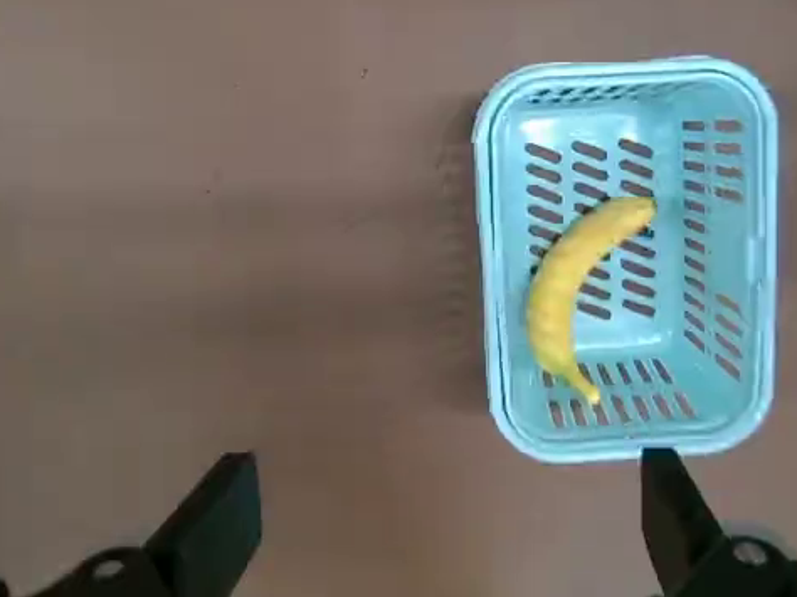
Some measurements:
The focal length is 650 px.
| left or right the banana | right |
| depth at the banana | 567 mm |
